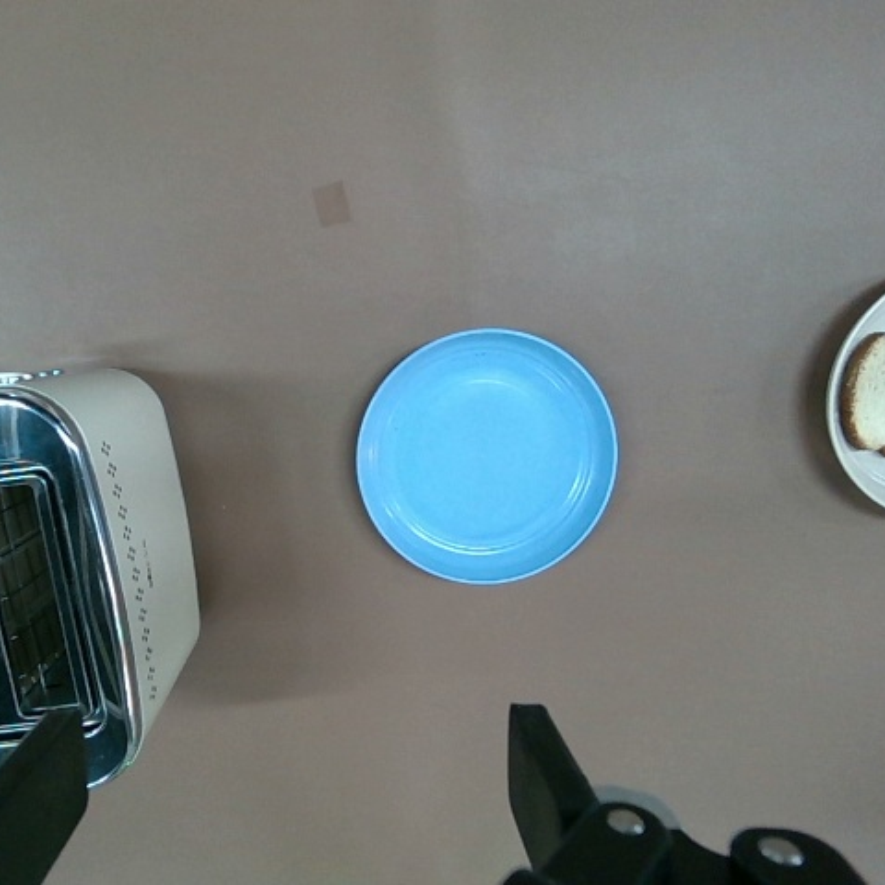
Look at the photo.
forward reach from the fingertips to the blue plate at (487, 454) (m):
0.40
lateral and vertical fingertip move to the blue plate (m):
0.12 right and 0.02 up
